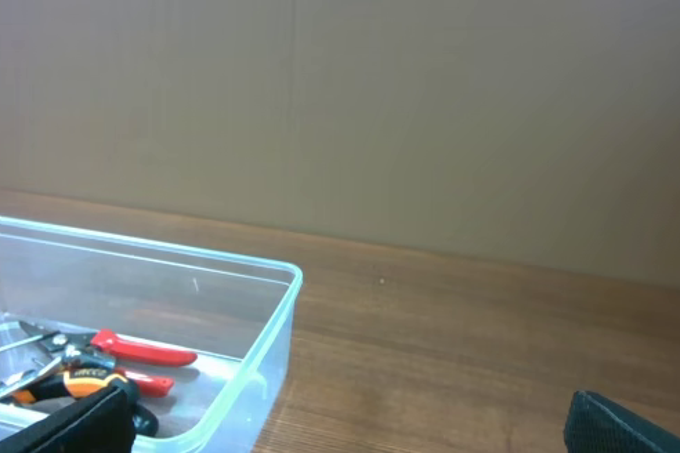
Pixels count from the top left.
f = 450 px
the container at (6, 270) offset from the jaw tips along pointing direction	11.2 inches.
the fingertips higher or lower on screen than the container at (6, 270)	Lower.
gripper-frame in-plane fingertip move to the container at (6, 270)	12.4 inches to the left; 4.5 inches down.
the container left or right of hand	Left.
